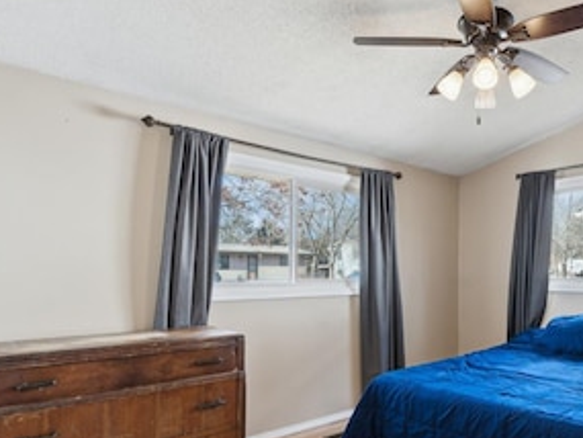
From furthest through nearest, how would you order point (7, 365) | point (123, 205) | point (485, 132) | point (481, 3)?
1. point (485, 132)
2. point (123, 205)
3. point (7, 365)
4. point (481, 3)

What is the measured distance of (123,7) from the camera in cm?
253

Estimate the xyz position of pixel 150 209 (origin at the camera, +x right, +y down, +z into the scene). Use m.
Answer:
(-0.74, -0.02, 3.24)

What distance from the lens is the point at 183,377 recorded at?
266 centimetres

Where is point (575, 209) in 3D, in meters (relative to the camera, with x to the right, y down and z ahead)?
(2.45, -0.11, 3.78)

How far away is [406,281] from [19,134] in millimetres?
2795

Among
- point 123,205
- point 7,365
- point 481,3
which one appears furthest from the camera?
point 123,205

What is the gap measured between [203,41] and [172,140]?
2.32 feet

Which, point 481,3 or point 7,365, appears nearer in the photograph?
point 481,3

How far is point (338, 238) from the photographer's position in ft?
13.3

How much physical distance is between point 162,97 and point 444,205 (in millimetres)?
2617

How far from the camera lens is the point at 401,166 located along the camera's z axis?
4.35m

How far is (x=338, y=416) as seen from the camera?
3776mm

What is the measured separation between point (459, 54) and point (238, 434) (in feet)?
8.08

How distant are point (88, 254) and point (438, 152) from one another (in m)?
2.68

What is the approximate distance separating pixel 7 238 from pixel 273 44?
1.62 m

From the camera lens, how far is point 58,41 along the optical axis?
9.18ft

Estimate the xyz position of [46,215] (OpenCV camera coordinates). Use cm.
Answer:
(-117, 2, 299)

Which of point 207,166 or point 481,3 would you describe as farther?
point 207,166

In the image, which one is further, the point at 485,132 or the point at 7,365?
the point at 485,132

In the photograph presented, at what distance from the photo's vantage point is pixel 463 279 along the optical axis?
15.1 feet

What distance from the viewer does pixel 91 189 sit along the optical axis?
3108 millimetres

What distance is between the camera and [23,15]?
262cm
